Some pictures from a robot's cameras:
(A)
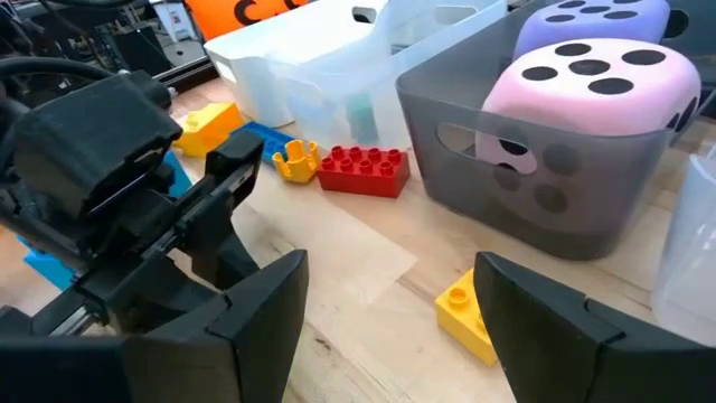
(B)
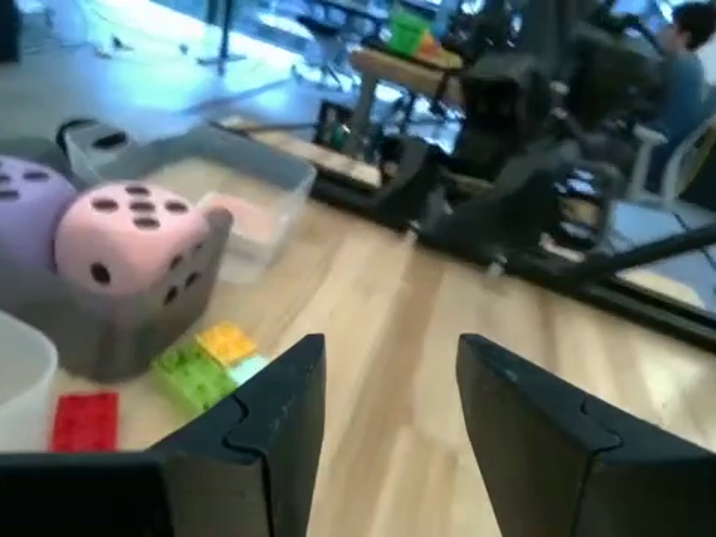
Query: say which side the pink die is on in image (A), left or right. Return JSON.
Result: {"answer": "right"}
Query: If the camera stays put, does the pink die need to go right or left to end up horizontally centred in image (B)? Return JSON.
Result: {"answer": "right"}
